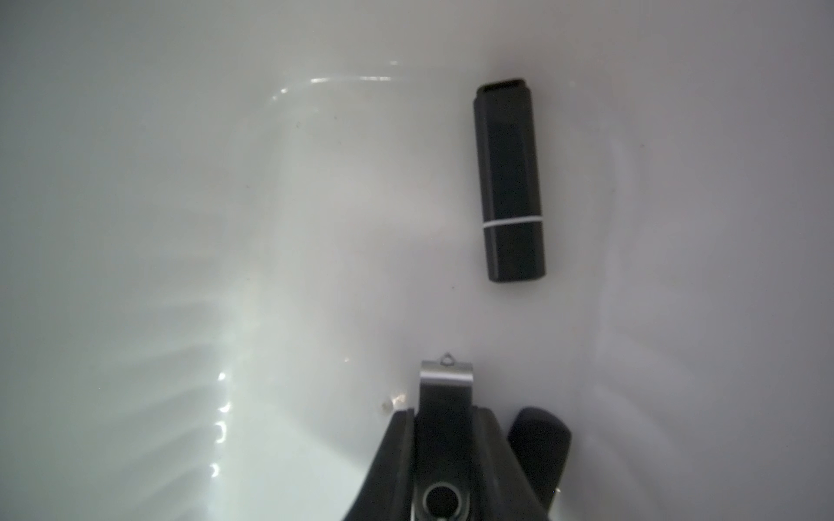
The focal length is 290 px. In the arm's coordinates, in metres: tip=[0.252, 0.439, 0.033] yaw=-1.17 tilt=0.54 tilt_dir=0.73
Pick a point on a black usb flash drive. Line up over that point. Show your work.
Black usb flash drive: pixel (445, 383)
Spot straight below the gripper: (443, 431)
Offset right in the picture ≈ 0.001 m
Offset up in the picture ≈ 0.016 m
Picture right, in the arm's axes = (cos(yaw), sin(yaw)) = (cos(-1.17), sin(-1.17)) = (0.390, -0.921)
Picture up, in the arm's axes = (-sin(yaw), cos(yaw)) = (0.921, 0.390)
Move = offset right × picture right + offset up × picture up = 0.001 × (0.390, -0.921) + 0.016 × (0.921, 0.390) = (0.015, 0.005) m
Goal = tip + move = (0.252, 0.439) + (0.015, 0.005) = (0.267, 0.444) m
Distance to move = √(0.015² + 0.005²) = 0.016 m
Lined up to begin with (within 0.02 m)? 0.016 < 0.02, so yes
